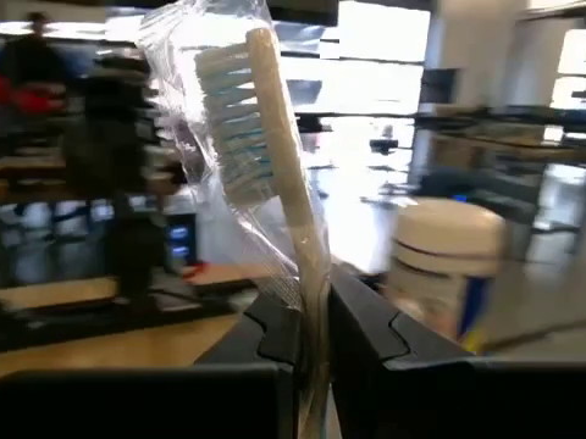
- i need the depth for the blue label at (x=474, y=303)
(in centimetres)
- 40 centimetres
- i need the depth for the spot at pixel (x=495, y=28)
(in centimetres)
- 374 centimetres
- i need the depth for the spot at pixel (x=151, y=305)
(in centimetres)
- 55 centimetres
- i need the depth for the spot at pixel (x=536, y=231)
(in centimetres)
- 308 centimetres
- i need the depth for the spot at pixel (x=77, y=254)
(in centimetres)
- 247 centimetres
